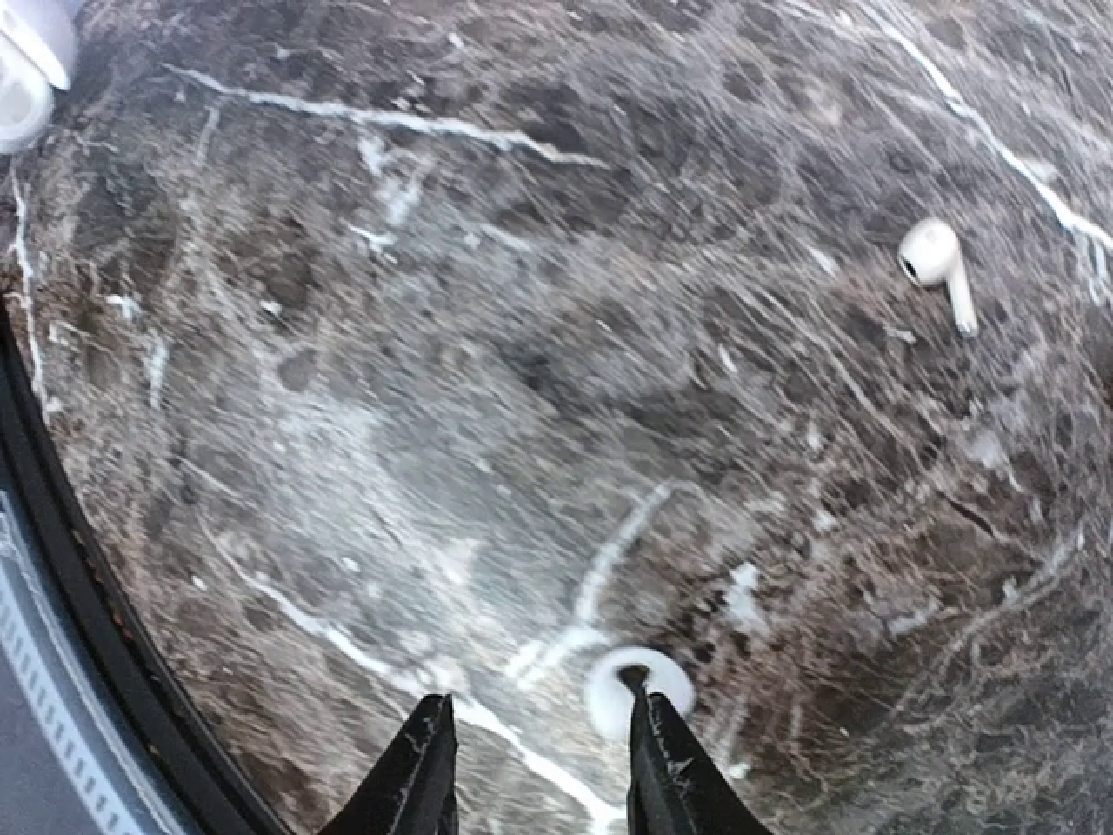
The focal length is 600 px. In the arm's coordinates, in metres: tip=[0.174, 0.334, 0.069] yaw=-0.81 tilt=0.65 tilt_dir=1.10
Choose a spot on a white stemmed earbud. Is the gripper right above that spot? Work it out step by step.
White stemmed earbud: pixel (929, 253)
Spot straight below the gripper: (598, 649)
Offset right in the picture ≈ 0.094 m
Offset up in the picture ≈ 0.101 m
Picture right, in the arm's axes = (cos(yaw), sin(yaw)) = (cos(-0.81), sin(-0.81)) = (0.689, -0.724)
Picture up, in the arm's axes = (-sin(yaw), cos(yaw)) = (0.724, 0.689)
Move = offset right × picture right + offset up × picture up = 0.094 × (0.689, -0.724) + 0.101 × (0.724, 0.689) = (0.138, 0.002) m
Goal = tip + move = (0.174, 0.334) + (0.138, 0.002) = (0.312, 0.336) m
Distance to move = √(0.138² + 0.002²) = 0.138 m
Lined up (within 0.02 m)? 0.138 ≥ 0.02, so no
